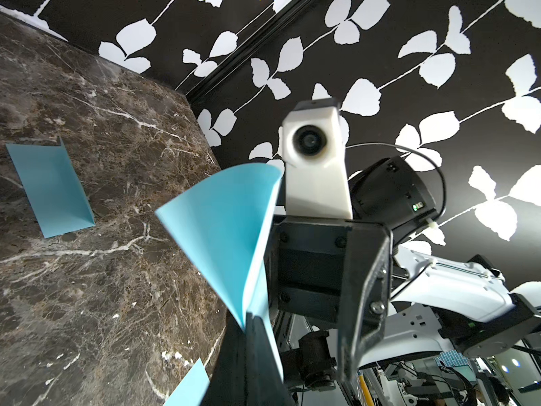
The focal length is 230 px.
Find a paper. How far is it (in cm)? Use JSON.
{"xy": [52, 186], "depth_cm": 29.6}
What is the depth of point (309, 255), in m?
0.148
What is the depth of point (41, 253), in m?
0.255
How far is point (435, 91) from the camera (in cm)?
60.8
